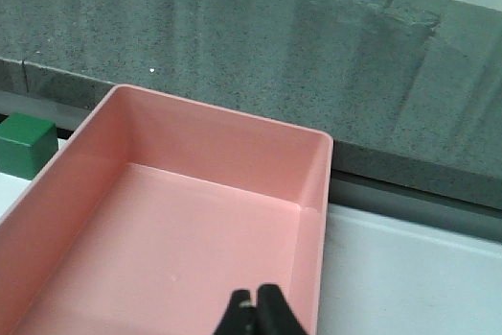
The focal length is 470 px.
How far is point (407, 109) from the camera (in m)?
0.59
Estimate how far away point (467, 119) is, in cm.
59.9
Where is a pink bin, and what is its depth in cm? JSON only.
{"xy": [175, 203], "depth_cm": 52.5}
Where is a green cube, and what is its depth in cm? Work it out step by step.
Pixel: (24, 140)
Endpoints: (14, 174), (29, 116)
Size in the image = sqrt((29 - 14)**2 + (174 - 116)**2) = 60 px
Real size ~ 6.6 cm
Depth = focal length * real size / size in the image = 470 * 6.6 / 60 = 51.7 cm
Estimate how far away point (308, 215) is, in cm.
49.2
